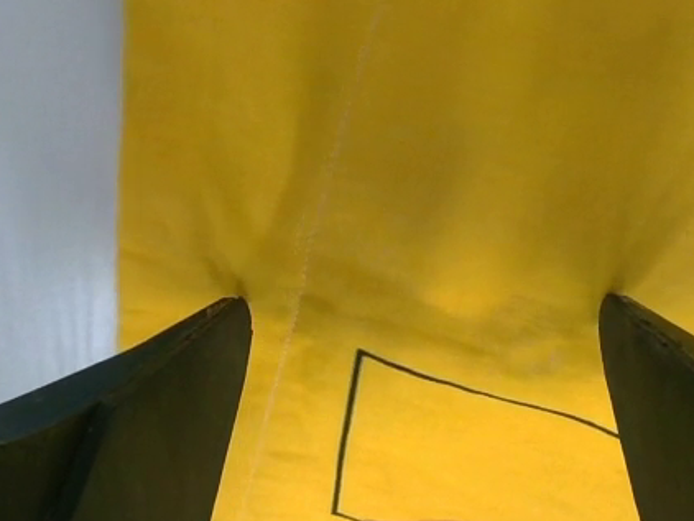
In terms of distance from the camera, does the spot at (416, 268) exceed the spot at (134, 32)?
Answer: yes
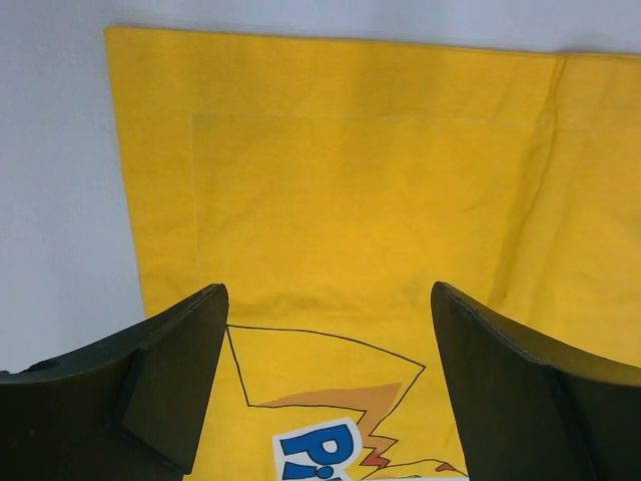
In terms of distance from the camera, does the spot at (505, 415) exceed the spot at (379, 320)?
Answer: no
